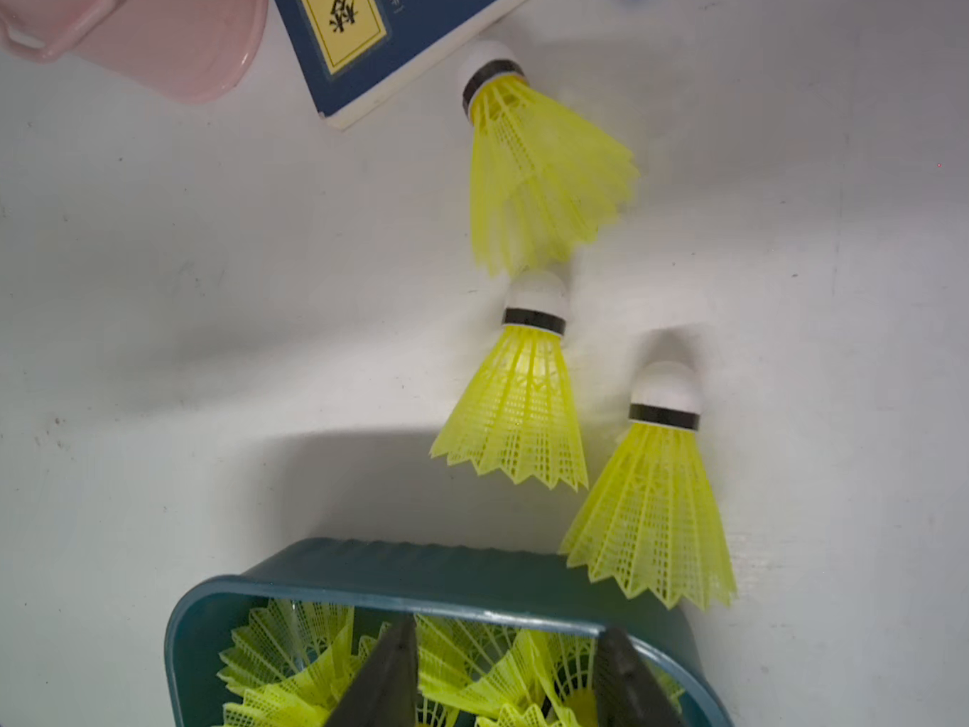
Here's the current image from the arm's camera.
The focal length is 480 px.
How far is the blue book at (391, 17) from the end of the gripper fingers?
~222 millimeters
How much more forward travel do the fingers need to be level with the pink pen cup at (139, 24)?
~158 millimeters
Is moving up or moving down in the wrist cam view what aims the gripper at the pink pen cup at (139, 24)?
up
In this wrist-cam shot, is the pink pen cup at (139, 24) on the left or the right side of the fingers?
left
